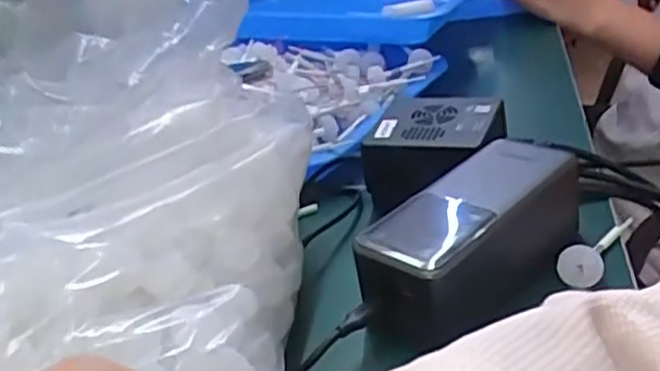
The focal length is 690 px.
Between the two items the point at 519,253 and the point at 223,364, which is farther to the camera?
the point at 519,253

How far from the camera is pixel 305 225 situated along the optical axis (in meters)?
0.456

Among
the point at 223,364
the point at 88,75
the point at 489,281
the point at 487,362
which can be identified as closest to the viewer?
the point at 487,362

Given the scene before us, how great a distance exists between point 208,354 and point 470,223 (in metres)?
0.136

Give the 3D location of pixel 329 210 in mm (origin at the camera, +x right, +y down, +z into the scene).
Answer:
(0, 17, 463)

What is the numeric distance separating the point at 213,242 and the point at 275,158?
0.202 feet

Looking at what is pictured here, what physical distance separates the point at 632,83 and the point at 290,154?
68.7cm

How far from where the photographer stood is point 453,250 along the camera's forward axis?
310 millimetres

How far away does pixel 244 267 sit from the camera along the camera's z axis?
31.6 centimetres

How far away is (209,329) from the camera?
27.8 centimetres

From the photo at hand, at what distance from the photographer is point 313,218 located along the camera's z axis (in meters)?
0.461

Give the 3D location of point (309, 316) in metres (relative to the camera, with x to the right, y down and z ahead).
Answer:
(-0.012, 0.074, 0.392)

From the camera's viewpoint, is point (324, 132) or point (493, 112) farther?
point (324, 132)

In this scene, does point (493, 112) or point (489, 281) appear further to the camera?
point (493, 112)

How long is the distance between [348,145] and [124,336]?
0.808ft

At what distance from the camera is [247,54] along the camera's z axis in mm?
590

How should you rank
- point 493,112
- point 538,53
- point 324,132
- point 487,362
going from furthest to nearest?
point 538,53
point 324,132
point 493,112
point 487,362

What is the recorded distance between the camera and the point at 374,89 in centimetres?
56.7

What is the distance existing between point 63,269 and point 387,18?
0.423m

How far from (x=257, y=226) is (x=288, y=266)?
0.028m

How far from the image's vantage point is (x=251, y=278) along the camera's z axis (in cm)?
31.0

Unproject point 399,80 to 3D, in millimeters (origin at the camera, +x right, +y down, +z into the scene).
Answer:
(57, -86, 573)

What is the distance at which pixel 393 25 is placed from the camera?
0.617 metres
